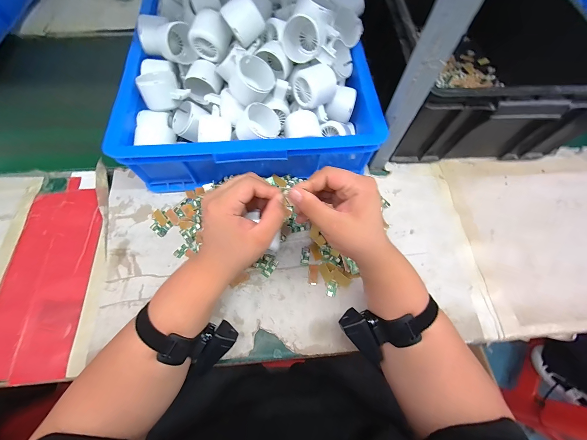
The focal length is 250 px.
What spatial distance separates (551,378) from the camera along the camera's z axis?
87.0 cm

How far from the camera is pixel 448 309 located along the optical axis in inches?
15.85

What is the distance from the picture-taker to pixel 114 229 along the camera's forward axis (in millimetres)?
441

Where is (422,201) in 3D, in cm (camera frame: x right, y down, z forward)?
(24.4, -3.5, 47.9)

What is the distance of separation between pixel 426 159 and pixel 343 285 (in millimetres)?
308

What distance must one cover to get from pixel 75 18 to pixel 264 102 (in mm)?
682

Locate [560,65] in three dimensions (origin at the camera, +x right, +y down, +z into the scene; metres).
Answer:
(0.514, -0.297, 0.486)

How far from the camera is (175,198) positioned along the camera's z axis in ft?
1.530

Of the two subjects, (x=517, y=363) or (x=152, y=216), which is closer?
(x=152, y=216)

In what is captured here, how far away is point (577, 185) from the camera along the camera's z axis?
50.7cm

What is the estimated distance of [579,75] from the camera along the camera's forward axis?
459 millimetres

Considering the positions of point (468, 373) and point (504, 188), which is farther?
point (504, 188)

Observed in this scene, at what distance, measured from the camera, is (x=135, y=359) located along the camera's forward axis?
11.20 inches

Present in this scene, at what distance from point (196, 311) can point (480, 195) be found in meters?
0.539

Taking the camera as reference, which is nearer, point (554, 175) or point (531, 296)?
point (531, 296)

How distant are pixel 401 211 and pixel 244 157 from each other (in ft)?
0.969

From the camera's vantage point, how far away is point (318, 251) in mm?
425

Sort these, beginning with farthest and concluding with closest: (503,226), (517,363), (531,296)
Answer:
(517,363), (503,226), (531,296)

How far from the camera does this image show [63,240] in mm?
434

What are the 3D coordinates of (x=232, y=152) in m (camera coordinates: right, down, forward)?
(-0.091, -0.101, 0.379)

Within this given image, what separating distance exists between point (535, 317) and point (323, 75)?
503 mm

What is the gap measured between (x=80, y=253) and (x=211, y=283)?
298mm

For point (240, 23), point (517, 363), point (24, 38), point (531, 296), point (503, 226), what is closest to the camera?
point (240, 23)
